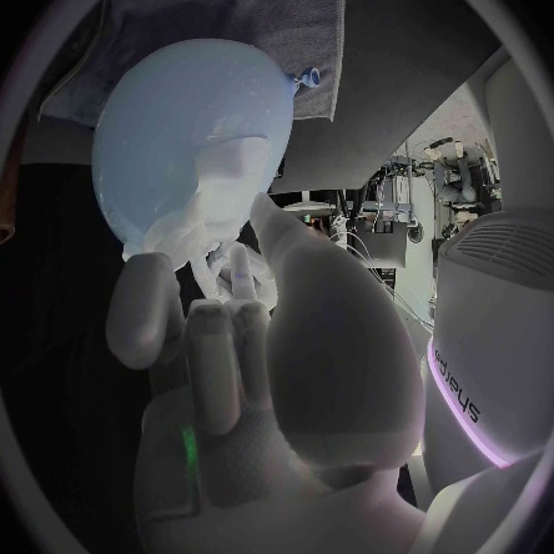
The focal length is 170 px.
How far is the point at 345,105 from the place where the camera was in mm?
192

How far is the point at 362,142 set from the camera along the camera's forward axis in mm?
284

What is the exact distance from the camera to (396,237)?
47.27 inches

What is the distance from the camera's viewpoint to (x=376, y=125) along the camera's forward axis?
22.1cm

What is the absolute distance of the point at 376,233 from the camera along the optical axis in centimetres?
126.6

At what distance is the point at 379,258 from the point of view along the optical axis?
1274mm
